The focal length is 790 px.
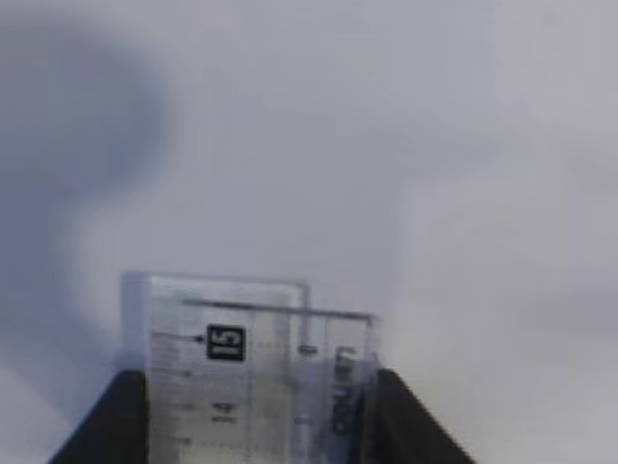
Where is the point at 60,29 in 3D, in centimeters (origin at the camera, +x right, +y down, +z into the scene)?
(-3.5, -2.9, 11.0)

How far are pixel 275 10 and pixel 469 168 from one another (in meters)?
0.035

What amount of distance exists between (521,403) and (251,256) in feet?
0.151

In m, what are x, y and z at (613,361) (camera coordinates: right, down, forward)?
(0.045, 0.019, 0.121)

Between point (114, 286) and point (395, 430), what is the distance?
48mm

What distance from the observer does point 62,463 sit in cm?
8.8

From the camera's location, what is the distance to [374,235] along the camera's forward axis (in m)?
0.116

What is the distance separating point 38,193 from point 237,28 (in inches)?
1.49

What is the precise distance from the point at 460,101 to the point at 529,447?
53 mm

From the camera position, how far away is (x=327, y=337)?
0.330 feet

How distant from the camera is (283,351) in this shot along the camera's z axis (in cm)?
10.1

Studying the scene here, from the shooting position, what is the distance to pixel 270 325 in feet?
0.328

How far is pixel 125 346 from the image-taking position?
0.120 meters

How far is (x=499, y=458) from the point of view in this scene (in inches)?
4.87

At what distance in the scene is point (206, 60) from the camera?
111 mm

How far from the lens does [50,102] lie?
112mm

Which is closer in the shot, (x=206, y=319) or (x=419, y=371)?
(x=206, y=319)

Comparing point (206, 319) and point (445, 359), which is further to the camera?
point (445, 359)

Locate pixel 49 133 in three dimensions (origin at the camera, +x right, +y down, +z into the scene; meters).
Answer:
(-0.038, -0.014, 0.113)
